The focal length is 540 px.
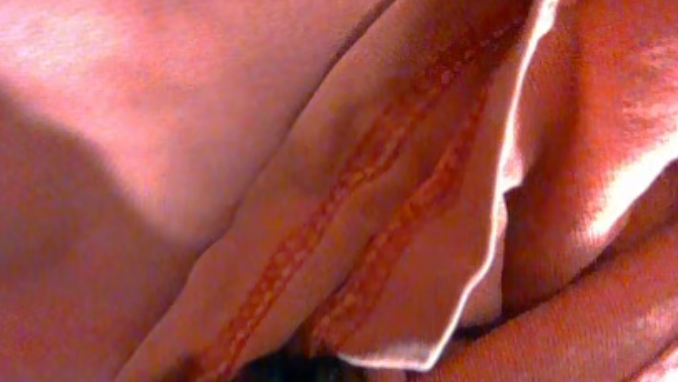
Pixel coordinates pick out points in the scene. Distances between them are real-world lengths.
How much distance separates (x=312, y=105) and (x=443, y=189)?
1.17 inches

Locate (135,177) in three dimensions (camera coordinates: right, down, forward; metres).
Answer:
(-0.037, -0.002, 0.096)

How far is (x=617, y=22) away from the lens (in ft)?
0.362

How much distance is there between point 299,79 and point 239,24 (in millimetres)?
15

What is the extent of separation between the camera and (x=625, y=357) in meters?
0.106

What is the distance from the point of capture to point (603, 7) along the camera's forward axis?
11.1 centimetres

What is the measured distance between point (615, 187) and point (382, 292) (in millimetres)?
51

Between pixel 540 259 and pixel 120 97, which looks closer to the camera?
pixel 120 97

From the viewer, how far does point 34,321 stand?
0.311ft

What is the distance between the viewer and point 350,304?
0.332 ft

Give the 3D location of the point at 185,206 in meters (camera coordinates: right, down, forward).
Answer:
(-0.029, 0.003, 0.100)

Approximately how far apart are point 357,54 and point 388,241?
0.036 meters

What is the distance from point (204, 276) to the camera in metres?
0.101

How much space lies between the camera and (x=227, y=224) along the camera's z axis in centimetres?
10.5

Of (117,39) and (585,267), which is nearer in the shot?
(117,39)

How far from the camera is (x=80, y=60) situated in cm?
8.8

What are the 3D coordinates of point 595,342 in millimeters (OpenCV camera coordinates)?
(49, 29, 107)

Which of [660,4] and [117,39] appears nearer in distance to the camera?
[117,39]

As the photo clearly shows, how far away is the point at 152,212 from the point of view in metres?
0.098

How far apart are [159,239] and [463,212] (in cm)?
5.7

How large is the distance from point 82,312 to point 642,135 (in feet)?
0.368
